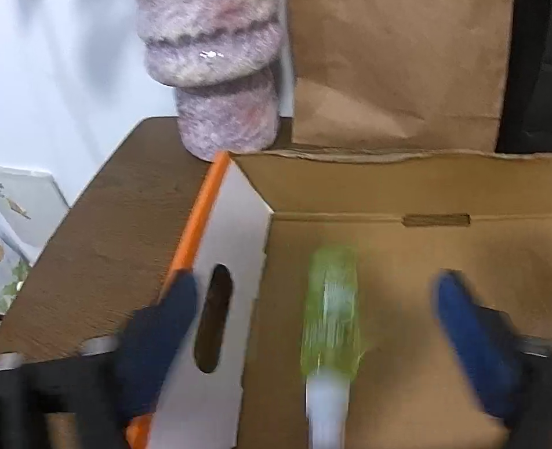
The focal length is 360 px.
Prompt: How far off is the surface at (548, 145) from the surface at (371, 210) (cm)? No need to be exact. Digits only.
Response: 17

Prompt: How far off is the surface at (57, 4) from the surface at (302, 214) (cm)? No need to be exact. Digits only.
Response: 44

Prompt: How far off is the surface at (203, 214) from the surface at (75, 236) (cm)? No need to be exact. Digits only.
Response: 18

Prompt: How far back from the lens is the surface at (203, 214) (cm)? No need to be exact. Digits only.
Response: 21

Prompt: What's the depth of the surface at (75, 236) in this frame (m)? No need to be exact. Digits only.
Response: 0.31

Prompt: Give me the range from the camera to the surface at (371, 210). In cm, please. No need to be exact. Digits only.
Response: 27

